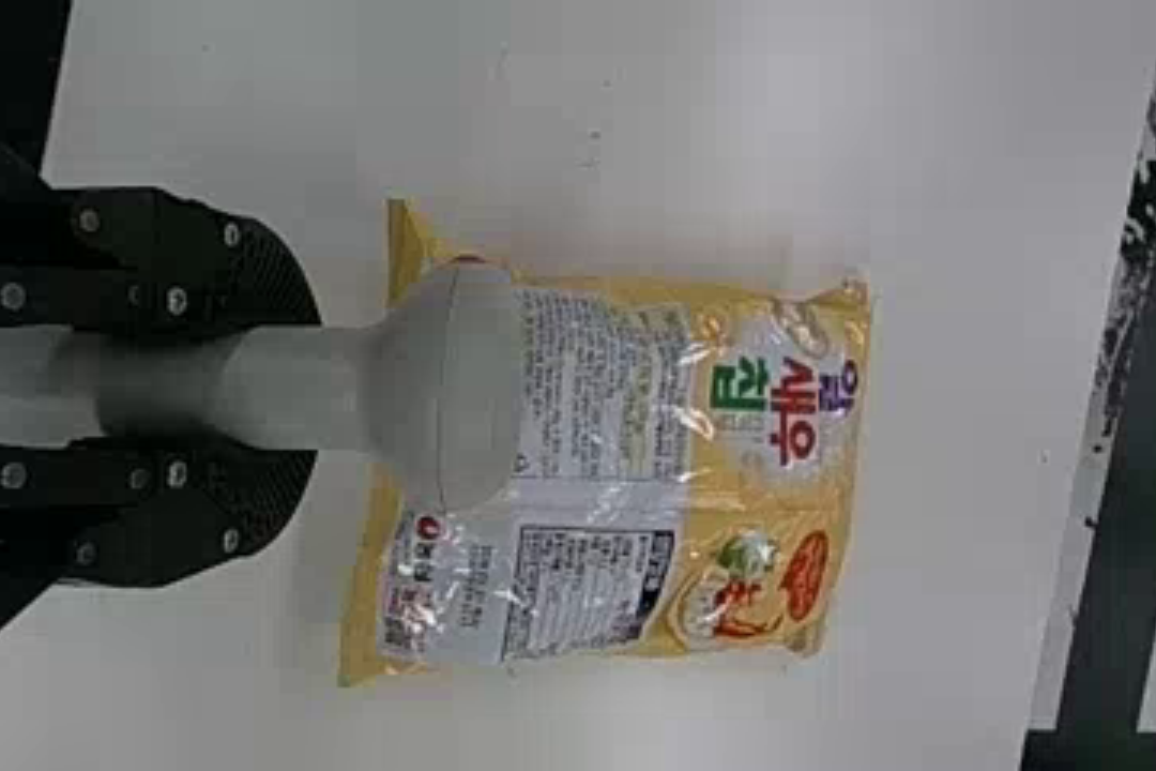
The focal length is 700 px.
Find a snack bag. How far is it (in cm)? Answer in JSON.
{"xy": [653, 547], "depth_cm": 27.4}
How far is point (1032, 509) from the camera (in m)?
0.45
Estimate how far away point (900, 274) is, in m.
0.40
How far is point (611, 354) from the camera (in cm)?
26.4
